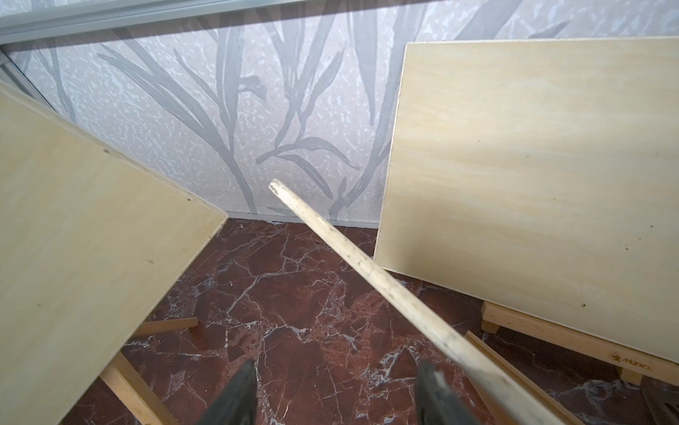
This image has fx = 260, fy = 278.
Q: i need the depth for the spot at 339,65
A: 393mm
Q: Can you see whether the spot at 617,44 or the spot at 184,106 is farther from the camera?
A: the spot at 184,106
Q: Now find how far the spot at 617,44 is from the spot at 339,65.
A: 302mm
